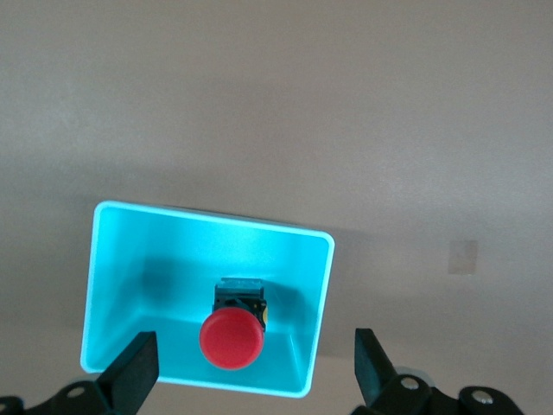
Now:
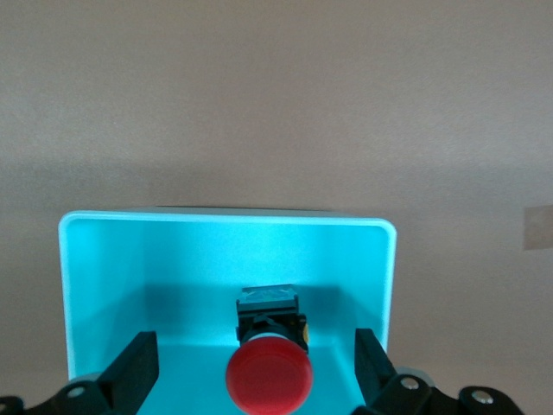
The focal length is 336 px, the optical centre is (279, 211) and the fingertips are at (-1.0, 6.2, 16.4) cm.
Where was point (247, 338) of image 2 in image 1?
[219, 309]
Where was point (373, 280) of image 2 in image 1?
[316, 281]
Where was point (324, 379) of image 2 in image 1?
[277, 355]
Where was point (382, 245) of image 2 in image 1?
[324, 253]
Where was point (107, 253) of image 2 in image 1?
[122, 235]
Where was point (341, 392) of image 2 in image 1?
[289, 367]
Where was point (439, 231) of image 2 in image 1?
[382, 251]
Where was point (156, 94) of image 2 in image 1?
[174, 119]
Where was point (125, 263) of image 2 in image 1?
[133, 244]
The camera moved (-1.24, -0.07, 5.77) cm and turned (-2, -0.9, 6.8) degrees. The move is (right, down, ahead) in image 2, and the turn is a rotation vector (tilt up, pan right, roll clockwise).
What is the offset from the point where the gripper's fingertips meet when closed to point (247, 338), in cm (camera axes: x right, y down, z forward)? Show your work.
In image 1: (219, 309)
Lens distortion: small
With the camera's turn undone = (219, 309) rotated by (2, 0.9, -6.8) degrees = (236, 302)
Shift in y = 302 − 338 = -36 px
Pixels from centre = 302 − 211 = 91 px
Depth = (focal length × move down − pixels from centre × move ahead) ÷ shift = (336 × (-0.07) − 91 × 5.77) ÷ (-36) = (-23.52 − 525.07) ÷ (-36) = -548.59 ÷ (-36) = 15.2 cm
Right of the camera = (x − centre x) × depth ÷ focal length = (247 − 279) × 15.2 ÷ 336 = -1.4 cm
Down from the camera = (y − centre y) × depth ÷ focal length = (338 − 211) × 15.2 ÷ 336 = 5.7 cm
From the fingertips = (right, down, depth) − fingertips = (-1.4, 5.7, 15.2) − (-1.0, 6.2, 16.4) = (-0.4, -0.5, -1.2) cm
If I closed now, would that point be between the fingertips? yes
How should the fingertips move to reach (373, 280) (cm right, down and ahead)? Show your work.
In image 1: (316, 281)
Lens distortion: small
With the camera's turn undone = (316, 281) rotated by (2, 0.9, -6.8) degrees = (328, 264)
Shift in x = 328 − 373 = -45 px
Pixels from centre = 328 − 279 = 49 px
Depth = (focal length × move right − pixels from centre × move ahead) ÷ shift = (336 × (-1.24) − 49 × 5.77) ÷ (-45) = (-416.64 − 282.73) ÷ (-45) = -699.37 ÷ (-45) = 15.5 cm
Right of the camera = (x − centre x) × depth ÷ focal length = (373 − 279) × 15.5 ÷ 336 = 4.3 cm
Down from the camera = (y − centre y) × depth ÷ focal length = (280 − 211) × 15.5 ÷ 336 = 3.2 cm
From the fingertips = (right, down, depth) − fingertips = (4.3, 3.2, 15.5) − (-1.0, 6.2, 16.4) = (5.3, -3.0, -0.9) cm
If I closed now, would that point be between the fingertips? no
